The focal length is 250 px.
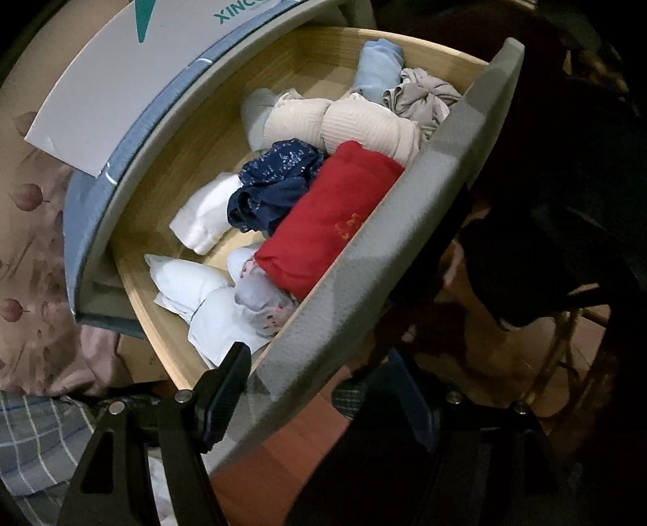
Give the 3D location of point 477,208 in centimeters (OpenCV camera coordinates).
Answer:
(36.1, -16.2, 47.2)

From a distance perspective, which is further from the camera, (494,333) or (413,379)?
(494,333)

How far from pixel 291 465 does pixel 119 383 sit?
19.09 inches

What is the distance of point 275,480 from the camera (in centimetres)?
48.8

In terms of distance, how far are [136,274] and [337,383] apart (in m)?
0.429

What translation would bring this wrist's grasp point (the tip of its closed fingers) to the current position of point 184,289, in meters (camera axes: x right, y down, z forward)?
(-0.120, -0.025, 0.067)

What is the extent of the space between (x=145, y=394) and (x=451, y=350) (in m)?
0.871

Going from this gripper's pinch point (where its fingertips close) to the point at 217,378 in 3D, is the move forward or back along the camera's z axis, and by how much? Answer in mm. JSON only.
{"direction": "back", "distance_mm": 49}

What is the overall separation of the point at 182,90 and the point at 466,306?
0.548 metres

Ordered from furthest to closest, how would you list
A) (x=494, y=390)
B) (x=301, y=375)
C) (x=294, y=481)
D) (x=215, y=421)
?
(x=294, y=481)
(x=494, y=390)
(x=301, y=375)
(x=215, y=421)

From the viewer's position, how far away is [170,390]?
63.2 centimetres

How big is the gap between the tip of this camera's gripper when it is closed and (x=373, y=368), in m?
0.396

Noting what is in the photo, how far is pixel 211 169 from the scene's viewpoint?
0.884 feet

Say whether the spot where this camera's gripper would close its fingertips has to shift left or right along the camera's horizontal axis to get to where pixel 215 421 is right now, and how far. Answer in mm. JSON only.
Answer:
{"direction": "left", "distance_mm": 34}

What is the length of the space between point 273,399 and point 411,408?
0.177ft

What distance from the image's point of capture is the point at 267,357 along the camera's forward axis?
0.310 feet

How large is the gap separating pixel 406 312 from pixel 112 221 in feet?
1.610

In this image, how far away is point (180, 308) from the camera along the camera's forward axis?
0.198 m

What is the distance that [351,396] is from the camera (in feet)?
1.362

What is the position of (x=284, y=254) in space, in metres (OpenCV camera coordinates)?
(-0.021, -0.014, 0.143)

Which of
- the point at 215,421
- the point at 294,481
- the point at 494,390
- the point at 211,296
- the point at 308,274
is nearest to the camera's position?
the point at 215,421

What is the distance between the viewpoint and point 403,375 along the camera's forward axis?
90mm

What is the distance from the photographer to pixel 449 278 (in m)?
0.464

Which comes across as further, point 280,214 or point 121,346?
point 121,346

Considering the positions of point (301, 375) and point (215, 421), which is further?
point (301, 375)

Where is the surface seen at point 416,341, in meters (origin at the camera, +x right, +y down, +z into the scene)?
(0.195, 0.126, 0.465)

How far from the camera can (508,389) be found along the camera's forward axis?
0.373 meters
